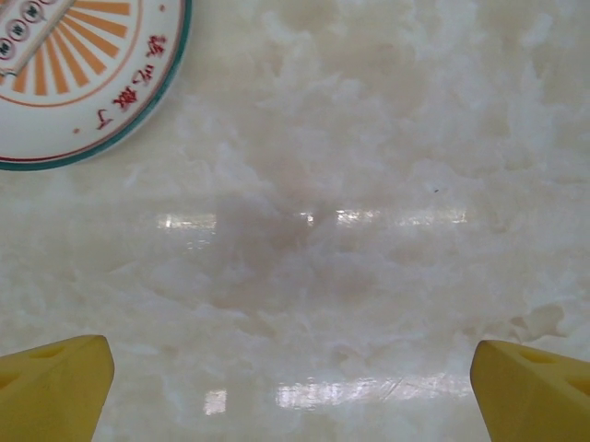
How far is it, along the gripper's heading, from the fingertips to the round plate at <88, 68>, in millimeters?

173 mm

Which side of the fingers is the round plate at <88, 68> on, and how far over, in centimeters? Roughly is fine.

left by 13 cm

